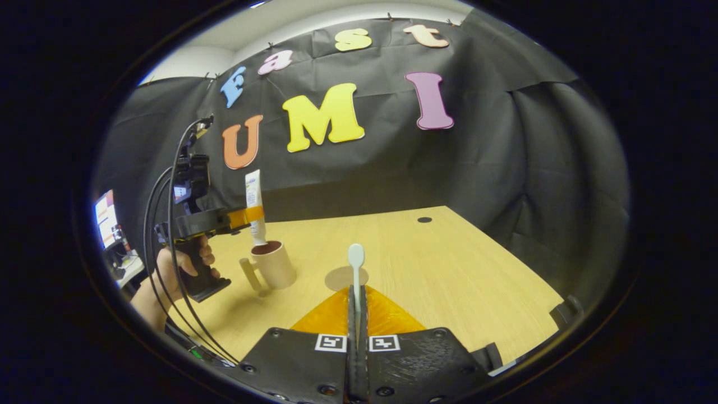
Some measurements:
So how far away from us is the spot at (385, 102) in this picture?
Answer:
Its depth is about 24.7 inches.
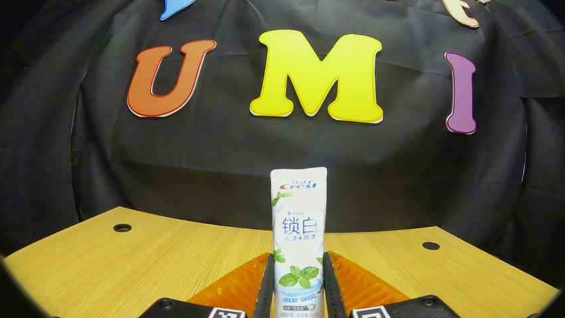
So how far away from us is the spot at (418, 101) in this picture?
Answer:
Its depth is about 18.5 inches.
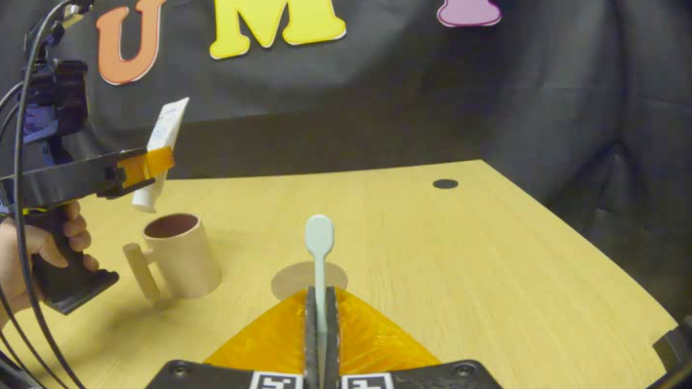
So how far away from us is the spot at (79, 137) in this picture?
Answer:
Its depth is about 34.0 inches.
